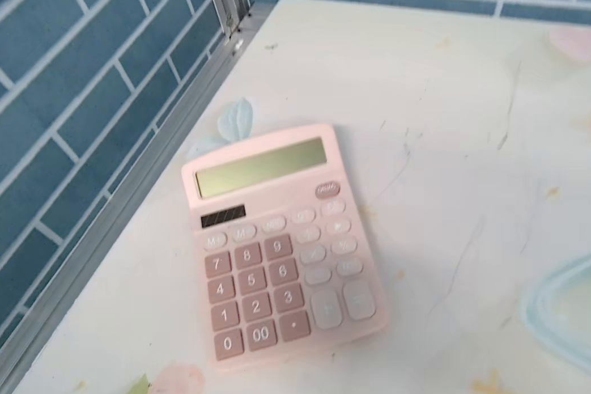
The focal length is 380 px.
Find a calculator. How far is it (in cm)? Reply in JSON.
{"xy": [290, 289], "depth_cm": 23.9}
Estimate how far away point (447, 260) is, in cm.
25.1
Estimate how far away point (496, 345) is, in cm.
22.2
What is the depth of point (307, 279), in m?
0.240
